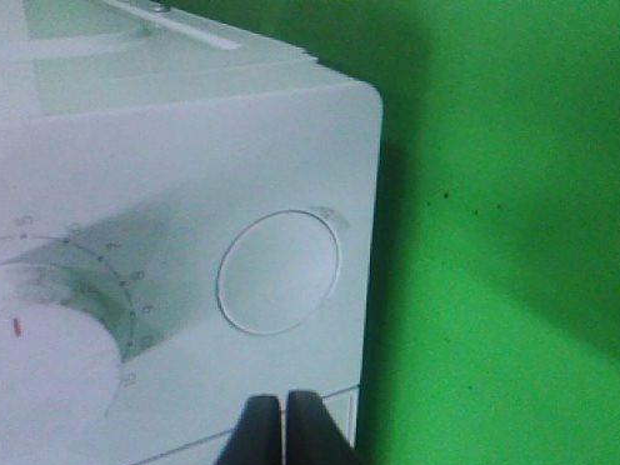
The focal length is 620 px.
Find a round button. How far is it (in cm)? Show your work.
Location: (278, 271)
Edges: (229, 320), (325, 224)
Apparent size = sqrt((325 - 229)^2 + (320 - 224)^2) = 136 px
Real size: about 3.3 cm
Depth = focal length * real size / apparent size = 620 * 3.3 / 136 = 15.0 cm
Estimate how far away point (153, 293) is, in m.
0.14
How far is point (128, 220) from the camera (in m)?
0.13
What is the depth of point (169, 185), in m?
0.13
